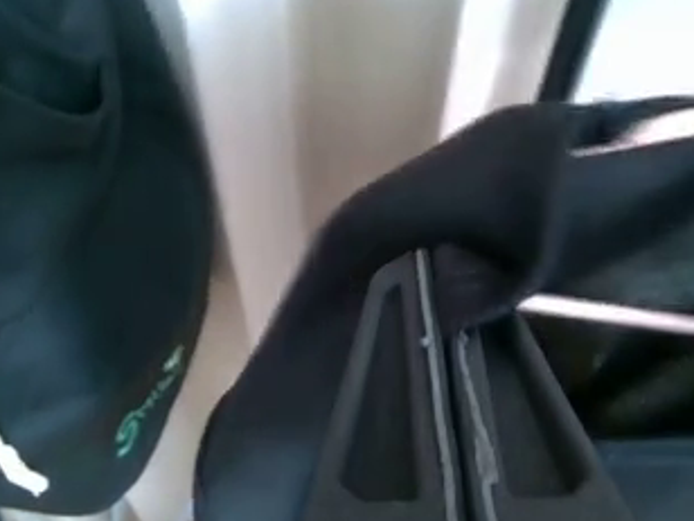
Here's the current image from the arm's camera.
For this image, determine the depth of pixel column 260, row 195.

Approximately 609 millimeters.

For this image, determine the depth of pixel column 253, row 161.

Approximately 572 millimeters.

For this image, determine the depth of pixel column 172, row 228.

Approximately 489 millimeters.

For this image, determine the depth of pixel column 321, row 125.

Approximately 570 millimeters.

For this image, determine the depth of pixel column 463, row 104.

Approximately 595 millimeters.

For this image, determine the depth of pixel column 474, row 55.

Approximately 557 millimeters.

